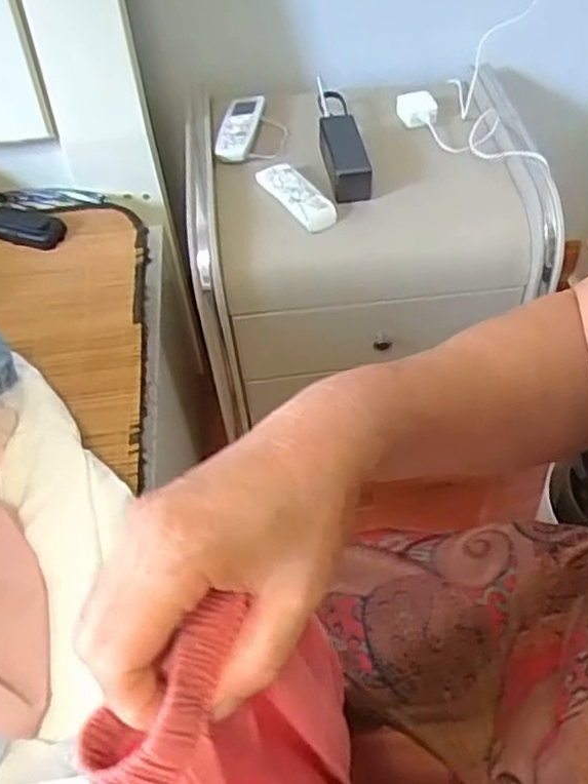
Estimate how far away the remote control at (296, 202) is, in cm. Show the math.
Edges: (267, 167), (330, 227)
Real span across the view ≈ 11.7 cm
Apparent span = √((330 − 267)² + (227 − 167)²) = 87 px
Focal length ≈ 720 px
Depth = focal length × real span / apparent span = 720 × 11.7 / 87 = 96.8 cm
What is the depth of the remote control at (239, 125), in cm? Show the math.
Edges: (247, 97), (229, 163)
Real span across the view ≈ 10.0 cm
Apparent span = √((247 − 229)² + (163 − 97)²) = 68 px
Depth = focal length × real span / apparent span = 720 × 10.0 / 68 = 105.9 cm
